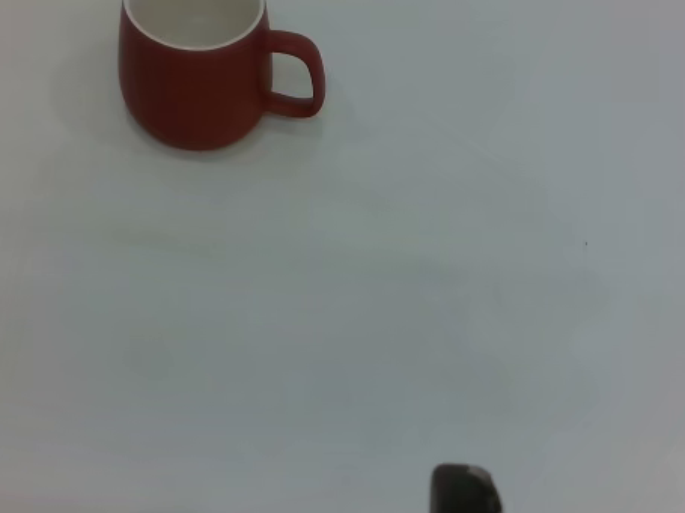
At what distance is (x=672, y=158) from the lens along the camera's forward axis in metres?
0.61

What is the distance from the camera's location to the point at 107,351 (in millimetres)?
491

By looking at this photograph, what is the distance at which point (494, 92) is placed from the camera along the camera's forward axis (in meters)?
0.62

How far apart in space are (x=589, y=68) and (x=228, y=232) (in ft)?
0.93

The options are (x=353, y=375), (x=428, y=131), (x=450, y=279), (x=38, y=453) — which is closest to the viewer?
(x=38, y=453)

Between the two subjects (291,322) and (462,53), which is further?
(462,53)

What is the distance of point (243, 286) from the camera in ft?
1.71

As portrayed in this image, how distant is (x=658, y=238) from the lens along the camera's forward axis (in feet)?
1.88

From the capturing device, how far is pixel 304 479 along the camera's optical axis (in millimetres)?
468

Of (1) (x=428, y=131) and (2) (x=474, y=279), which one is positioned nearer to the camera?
(2) (x=474, y=279)

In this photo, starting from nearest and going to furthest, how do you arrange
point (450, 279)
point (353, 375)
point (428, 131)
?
point (353, 375) → point (450, 279) → point (428, 131)

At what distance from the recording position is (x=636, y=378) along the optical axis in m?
0.52

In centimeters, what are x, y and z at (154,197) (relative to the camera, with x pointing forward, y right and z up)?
(54.6, -11.3, 3.5)

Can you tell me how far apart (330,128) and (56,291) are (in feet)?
0.66

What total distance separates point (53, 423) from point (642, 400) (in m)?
0.32

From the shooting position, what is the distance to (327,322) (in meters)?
0.52

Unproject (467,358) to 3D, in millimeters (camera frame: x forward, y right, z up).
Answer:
(515, 70, -58)

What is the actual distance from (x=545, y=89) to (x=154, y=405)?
33.8 cm

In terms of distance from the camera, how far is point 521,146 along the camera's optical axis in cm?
59.9

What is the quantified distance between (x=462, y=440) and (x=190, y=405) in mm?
146

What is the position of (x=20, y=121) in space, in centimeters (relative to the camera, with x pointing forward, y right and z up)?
(56.3, -19.8, 8.3)

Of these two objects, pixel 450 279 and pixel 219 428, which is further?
pixel 450 279

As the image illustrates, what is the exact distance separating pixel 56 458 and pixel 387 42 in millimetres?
351
